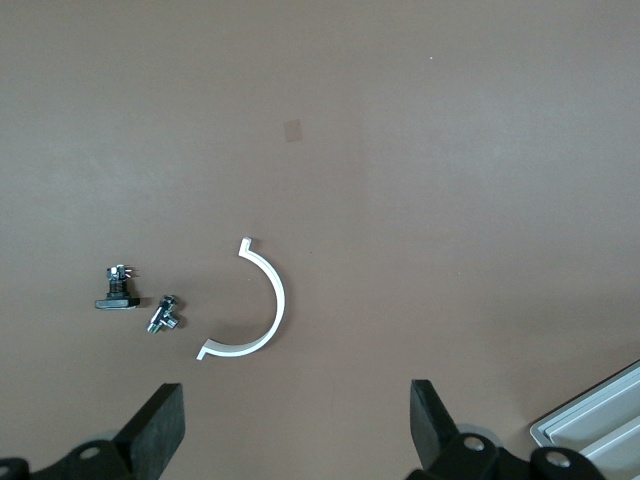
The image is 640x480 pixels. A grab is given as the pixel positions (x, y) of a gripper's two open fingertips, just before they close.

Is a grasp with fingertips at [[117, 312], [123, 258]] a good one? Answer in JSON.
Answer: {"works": true}

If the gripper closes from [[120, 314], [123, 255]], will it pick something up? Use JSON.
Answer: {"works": true}

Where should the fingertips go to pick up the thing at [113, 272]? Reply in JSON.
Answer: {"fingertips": [[109, 261], [132, 315]]}

